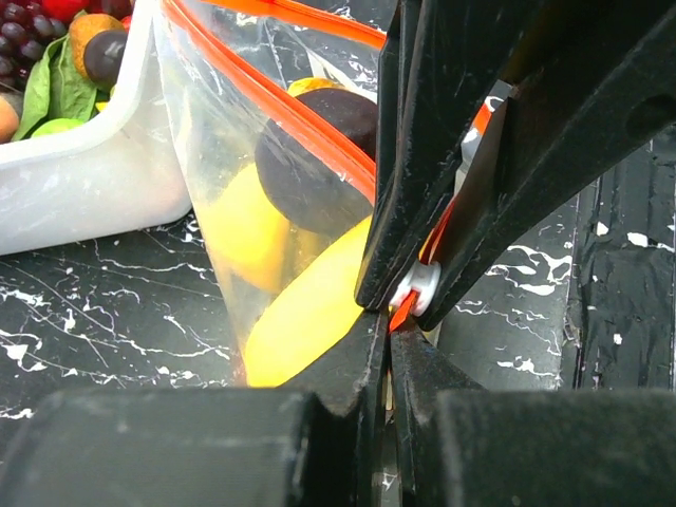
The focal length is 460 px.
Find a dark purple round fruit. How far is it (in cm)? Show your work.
Position in the image: (102, 53)
Edge pixels: (95, 83), (109, 30)
Size in pixels = sqrt((109 - 95)^2 + (83 - 30)^2) = 55 px
Physical size ≈ 5.1 cm
Distance from the camera = focal length * physical size / size in pixels = 460 * 5.1 / 55 = 42.7 cm
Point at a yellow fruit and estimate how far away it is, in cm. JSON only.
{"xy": [91, 23], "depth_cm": 44.4}
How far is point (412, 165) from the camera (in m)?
0.094
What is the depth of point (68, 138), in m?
0.295
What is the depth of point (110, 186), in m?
0.355
